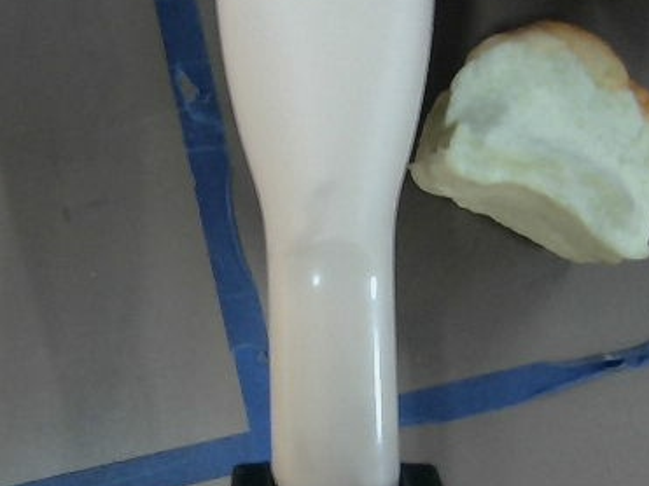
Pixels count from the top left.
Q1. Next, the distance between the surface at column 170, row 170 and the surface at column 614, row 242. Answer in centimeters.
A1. approximately 10.4 cm

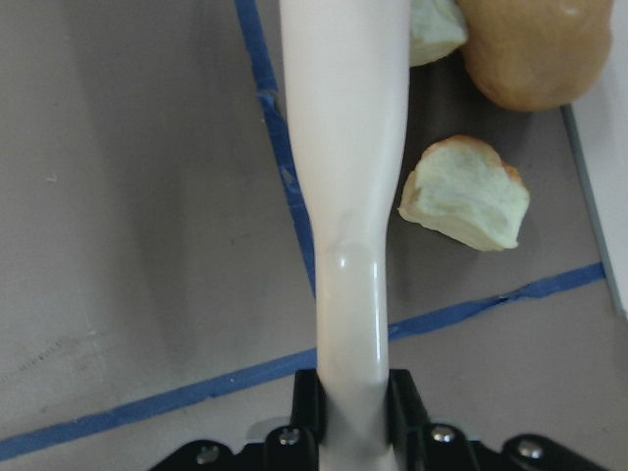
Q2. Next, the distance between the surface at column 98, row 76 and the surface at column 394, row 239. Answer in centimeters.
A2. approximately 16.5 cm

